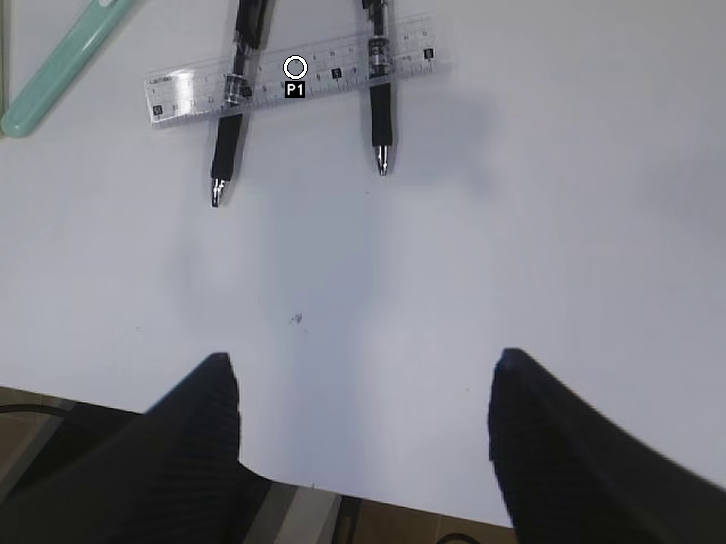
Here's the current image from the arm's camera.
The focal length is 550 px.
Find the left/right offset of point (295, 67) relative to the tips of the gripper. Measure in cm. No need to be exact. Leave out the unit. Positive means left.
+3
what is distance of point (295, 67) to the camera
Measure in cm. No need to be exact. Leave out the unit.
30
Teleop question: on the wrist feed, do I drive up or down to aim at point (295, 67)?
up
